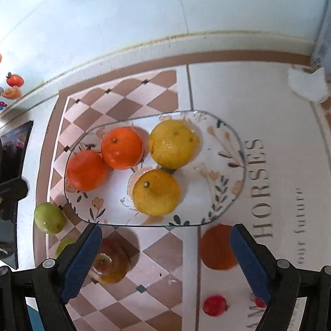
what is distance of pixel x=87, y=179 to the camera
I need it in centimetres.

23

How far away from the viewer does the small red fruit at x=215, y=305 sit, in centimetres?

17

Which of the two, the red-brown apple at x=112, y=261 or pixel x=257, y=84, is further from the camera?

pixel x=257, y=84

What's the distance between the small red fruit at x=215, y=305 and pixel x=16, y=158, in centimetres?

55

